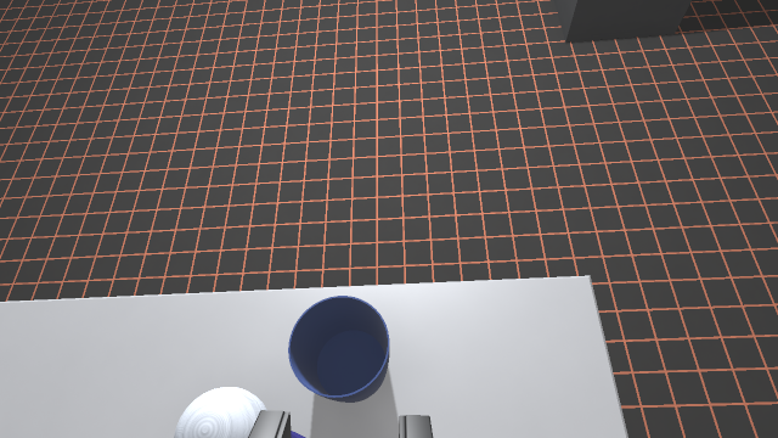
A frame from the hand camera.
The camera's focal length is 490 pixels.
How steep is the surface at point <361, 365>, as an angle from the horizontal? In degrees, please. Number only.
0
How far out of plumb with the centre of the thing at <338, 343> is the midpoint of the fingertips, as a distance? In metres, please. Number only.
0.077
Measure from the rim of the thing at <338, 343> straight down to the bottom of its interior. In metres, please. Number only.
0.051
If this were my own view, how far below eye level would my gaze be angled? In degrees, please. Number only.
60
